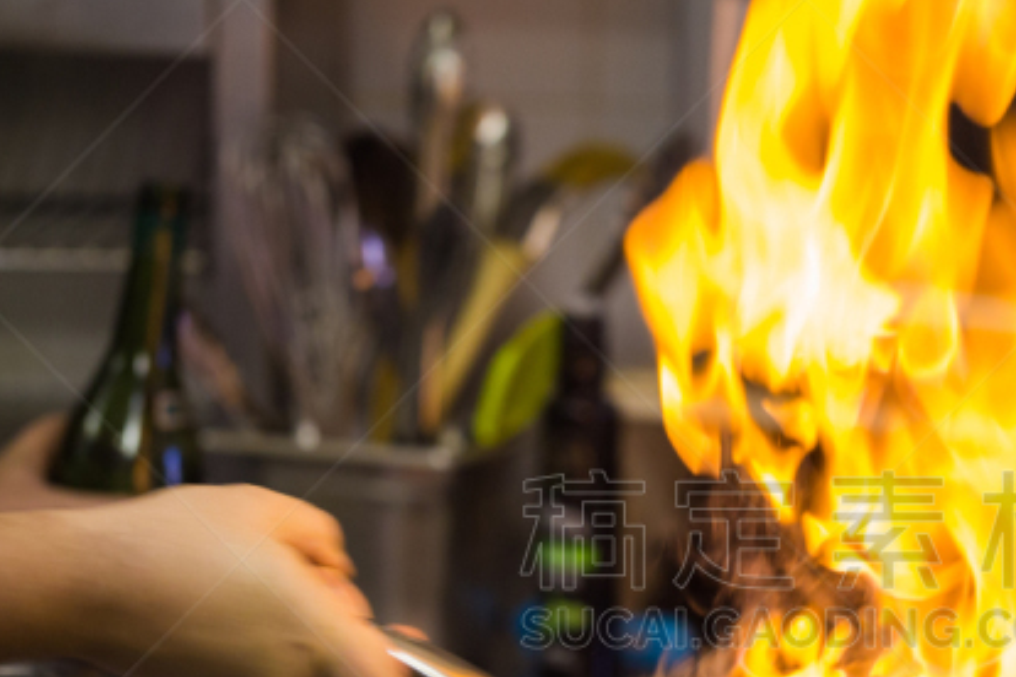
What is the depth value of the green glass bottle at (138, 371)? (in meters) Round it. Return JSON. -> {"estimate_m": 1.88}
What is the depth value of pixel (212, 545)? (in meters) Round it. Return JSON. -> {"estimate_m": 1.17}
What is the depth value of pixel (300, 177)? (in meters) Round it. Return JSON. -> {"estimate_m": 1.90}
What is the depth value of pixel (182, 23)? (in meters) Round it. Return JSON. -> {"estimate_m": 1.89}
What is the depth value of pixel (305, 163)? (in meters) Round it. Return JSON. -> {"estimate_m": 1.90}
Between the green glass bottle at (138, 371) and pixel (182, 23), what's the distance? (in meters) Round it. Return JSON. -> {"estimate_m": 0.23}
